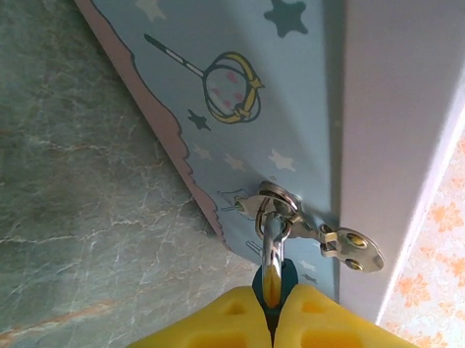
<question>which direction should the robot hand go, and how much, to face the hasp @ column 352, row 249 straight on
In mm, please. Just the number. Use signs: + is right and up.</question>
<answer>21, 9</answer>
<question>How far forward along the approach axis does the hasp @ column 352, row 249 sit relative to the gripper's fingertips, in mm? Just the number.</question>
<answer>13</answer>
